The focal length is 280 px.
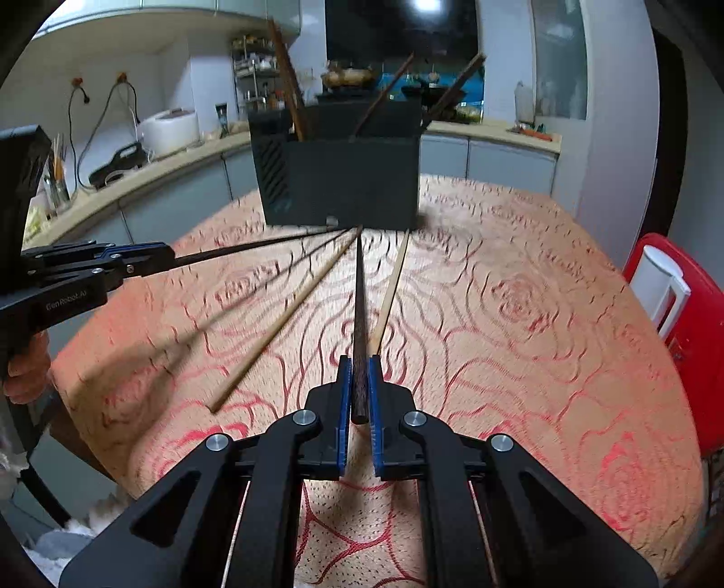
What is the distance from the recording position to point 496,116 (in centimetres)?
120.1

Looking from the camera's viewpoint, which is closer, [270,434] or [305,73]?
[270,434]

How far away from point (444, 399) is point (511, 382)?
49 millimetres

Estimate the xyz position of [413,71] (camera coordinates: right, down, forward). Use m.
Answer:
(0.306, -1.285, 1.182)

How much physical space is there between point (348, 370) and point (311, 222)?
0.281m

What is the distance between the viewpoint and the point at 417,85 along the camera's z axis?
3.114ft

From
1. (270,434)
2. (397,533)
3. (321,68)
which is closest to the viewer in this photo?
(270,434)

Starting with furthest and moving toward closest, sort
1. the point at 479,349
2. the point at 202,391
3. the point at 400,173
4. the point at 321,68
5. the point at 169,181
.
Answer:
the point at 321,68, the point at 169,181, the point at 400,173, the point at 479,349, the point at 202,391

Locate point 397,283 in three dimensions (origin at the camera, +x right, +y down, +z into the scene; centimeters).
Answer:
(3.4, -1.2, 25.1)

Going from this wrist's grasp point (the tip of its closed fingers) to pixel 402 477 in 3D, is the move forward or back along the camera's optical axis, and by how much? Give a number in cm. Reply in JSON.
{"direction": "back", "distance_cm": 6.3}

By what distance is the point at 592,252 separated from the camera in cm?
29.6

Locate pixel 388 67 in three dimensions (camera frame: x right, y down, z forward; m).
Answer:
(0.167, -1.333, 1.203)

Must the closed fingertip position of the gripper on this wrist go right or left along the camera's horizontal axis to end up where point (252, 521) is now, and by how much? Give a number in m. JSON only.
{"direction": "left", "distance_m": 0.024}

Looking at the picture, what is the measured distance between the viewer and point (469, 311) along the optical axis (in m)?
0.217

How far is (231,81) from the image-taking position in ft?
3.445

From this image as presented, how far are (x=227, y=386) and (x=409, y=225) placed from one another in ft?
0.861

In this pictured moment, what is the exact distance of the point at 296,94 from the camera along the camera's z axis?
0.769 ft

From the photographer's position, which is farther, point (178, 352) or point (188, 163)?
point (188, 163)

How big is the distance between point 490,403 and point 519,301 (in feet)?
0.377

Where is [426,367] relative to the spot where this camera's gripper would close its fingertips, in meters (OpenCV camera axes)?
(0.043, 0.010, 0.048)

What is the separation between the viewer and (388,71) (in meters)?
1.220

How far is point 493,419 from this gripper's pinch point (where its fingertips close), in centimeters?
8.8

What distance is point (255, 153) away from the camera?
0.307 metres

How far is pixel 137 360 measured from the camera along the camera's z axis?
18.1 cm

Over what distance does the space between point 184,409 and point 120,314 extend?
0.183m

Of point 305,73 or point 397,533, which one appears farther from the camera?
point 305,73

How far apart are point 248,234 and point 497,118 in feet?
5.153
